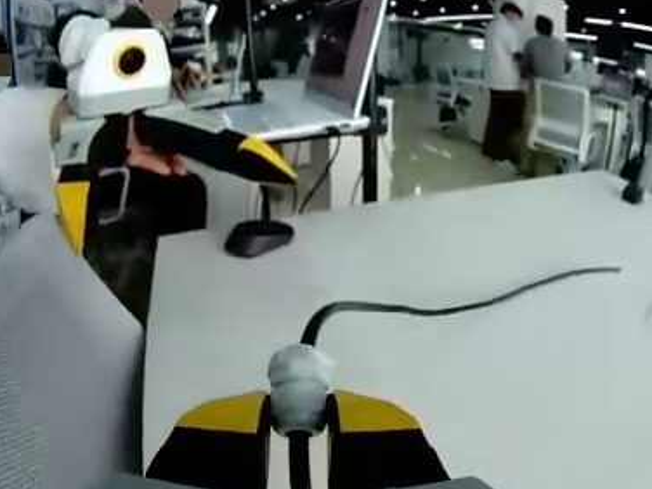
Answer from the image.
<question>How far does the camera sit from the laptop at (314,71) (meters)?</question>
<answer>The laptop at (314,71) sits about 0.769 meters away.</answer>
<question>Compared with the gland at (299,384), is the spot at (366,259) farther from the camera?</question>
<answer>yes</answer>
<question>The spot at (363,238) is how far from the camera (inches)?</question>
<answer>Close to 21.1 inches.</answer>
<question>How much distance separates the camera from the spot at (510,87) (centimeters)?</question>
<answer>284.4 centimeters from the camera.</answer>
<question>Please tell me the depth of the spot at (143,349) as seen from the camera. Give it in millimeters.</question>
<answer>It's 344 millimeters away.</answer>
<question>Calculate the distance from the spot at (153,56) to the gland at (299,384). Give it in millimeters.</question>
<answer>It comes to 240 millimeters.</answer>
